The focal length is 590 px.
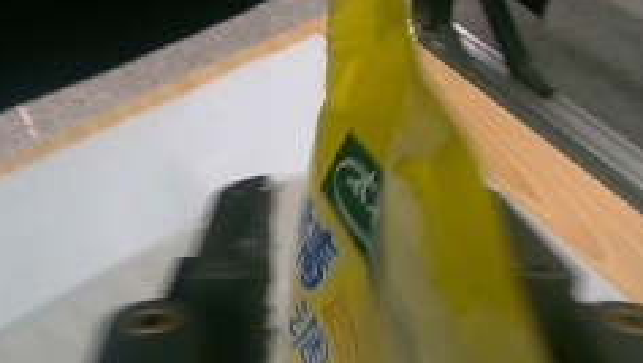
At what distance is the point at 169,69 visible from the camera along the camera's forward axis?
141.8 centimetres

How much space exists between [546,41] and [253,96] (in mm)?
1242

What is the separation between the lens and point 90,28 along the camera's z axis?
118.7 cm

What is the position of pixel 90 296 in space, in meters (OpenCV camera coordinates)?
(-0.122, 0.061, 0.306)

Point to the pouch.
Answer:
(394, 315)

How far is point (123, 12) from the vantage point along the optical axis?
1.202 metres

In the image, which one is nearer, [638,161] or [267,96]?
[267,96]

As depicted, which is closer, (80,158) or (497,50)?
(80,158)

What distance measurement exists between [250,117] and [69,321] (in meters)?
0.174

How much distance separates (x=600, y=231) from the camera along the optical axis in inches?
13.27

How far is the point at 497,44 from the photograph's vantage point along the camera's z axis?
1.420m

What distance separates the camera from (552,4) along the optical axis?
1569 millimetres

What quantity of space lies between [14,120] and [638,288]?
1.366 m

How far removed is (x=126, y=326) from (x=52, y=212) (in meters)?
0.319

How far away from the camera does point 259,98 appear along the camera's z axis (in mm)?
410

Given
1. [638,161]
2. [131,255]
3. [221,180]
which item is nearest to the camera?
[131,255]

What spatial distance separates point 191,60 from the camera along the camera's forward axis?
4.654 ft

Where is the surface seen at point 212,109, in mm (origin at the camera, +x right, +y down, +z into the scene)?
(-75, -50, 407)
